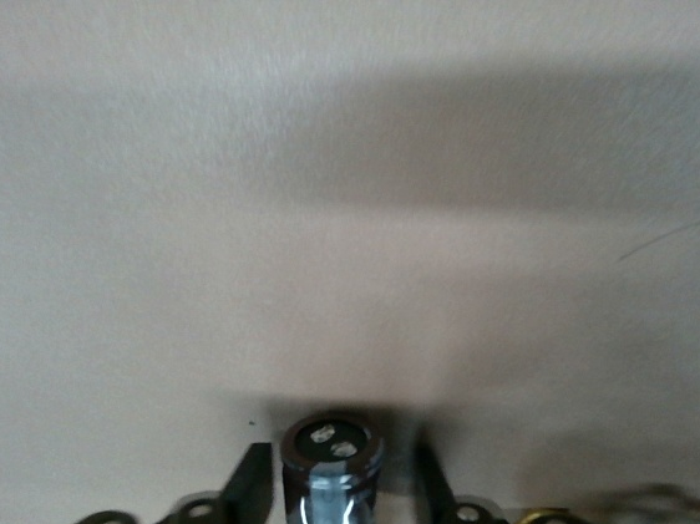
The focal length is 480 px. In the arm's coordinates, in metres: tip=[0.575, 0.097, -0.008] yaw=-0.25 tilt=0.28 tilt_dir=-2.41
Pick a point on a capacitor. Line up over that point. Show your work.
Capacitor: at (331, 453)
Spot straight below the gripper: (342, 486)
Offset right in the picture ≈ 0.004 m
Offset up in the picture ≈ 0.030 m
Picture right, in the arm's axes = (cos(yaw), sin(yaw)) = (cos(-0.25), sin(-0.25)) = (0.969, -0.247)
Picture up, in the arm's axes = (-sin(yaw), cos(yaw)) = (0.247, 0.969)
Move = offset right × picture right + offset up × picture up = 0.004 × (0.969, -0.247) + 0.030 × (0.247, 0.969) = (0.011, 0.028) m
New position = tip + move = (0.575, 0.097) + (0.011, 0.028) = (0.586, 0.125) m
Length of the move = √(0.011² + 0.028²) = 0.030 m
Lined up already (within 0.02 m)? 0.030 ≥ 0.02, so no
